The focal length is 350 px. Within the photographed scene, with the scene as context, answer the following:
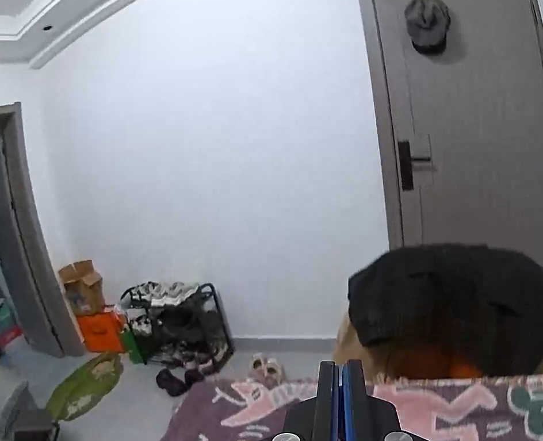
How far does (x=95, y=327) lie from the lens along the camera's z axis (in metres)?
2.393

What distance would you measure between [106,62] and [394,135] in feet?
6.000

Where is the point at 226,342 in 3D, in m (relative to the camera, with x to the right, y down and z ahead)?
(-0.290, 0.734, 2.081)

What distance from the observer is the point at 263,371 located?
1.770 meters

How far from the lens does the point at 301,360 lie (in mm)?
1896

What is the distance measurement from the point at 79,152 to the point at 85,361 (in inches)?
60.18

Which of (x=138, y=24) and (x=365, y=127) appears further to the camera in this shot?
(x=138, y=24)

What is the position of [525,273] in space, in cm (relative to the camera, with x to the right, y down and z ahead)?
(50.9, 9.1, 57.8)

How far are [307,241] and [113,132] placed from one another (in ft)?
4.611

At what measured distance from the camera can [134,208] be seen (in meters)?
2.138

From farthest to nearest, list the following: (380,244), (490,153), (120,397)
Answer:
(120,397) > (380,244) > (490,153)

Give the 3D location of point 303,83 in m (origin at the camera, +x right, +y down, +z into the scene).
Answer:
(0.133, -0.673, 1.636)

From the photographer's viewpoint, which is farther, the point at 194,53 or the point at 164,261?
the point at 164,261

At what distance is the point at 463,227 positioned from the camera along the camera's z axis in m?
1.519

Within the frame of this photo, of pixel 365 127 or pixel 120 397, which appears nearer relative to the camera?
pixel 365 127

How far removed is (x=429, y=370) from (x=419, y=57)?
1365 millimetres

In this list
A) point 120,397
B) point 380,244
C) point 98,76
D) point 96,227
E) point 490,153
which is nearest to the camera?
point 490,153

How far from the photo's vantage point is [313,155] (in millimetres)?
1703

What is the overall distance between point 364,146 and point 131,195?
55.80 inches

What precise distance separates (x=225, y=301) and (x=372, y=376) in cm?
149.4

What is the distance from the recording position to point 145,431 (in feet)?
4.930

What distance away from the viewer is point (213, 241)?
6.538ft

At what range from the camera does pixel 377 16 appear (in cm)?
142.8
